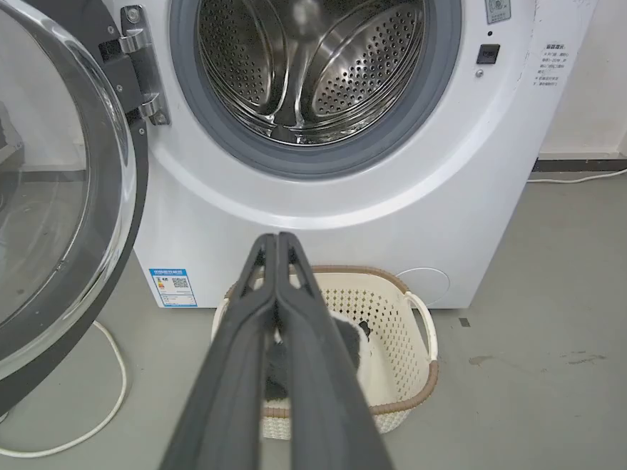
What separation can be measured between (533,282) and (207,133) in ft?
2.409

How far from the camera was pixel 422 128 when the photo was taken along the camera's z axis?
46.8cm

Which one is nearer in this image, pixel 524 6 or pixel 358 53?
pixel 524 6

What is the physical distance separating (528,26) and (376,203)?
27.7 centimetres

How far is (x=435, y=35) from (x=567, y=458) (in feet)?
2.005

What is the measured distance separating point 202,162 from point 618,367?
78.3 centimetres

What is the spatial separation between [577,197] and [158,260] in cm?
110.1

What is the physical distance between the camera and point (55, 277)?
32.9cm

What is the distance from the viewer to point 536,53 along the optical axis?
1.280ft

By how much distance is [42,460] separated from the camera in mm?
497

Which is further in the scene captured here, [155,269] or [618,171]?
[618,171]

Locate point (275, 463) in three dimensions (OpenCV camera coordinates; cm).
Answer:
(-5.3, 31.9, 48.9)

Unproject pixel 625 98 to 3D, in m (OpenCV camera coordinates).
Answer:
(0.857, -0.376, 0.967)

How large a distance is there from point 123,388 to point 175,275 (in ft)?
0.681

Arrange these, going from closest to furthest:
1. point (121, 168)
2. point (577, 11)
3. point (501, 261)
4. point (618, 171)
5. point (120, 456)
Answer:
point (121, 168) → point (577, 11) → point (120, 456) → point (501, 261) → point (618, 171)

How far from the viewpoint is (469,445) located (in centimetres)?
53.5

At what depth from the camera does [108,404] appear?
0.562 m

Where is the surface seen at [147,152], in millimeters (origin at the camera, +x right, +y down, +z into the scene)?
(-209, -103, 420)

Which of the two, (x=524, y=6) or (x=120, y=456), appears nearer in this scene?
(x=524, y=6)

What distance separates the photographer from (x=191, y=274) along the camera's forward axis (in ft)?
2.010

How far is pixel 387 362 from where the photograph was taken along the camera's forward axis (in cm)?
59.7

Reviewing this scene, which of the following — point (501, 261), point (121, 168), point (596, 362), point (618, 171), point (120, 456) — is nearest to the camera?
point (121, 168)

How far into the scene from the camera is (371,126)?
0.476 metres
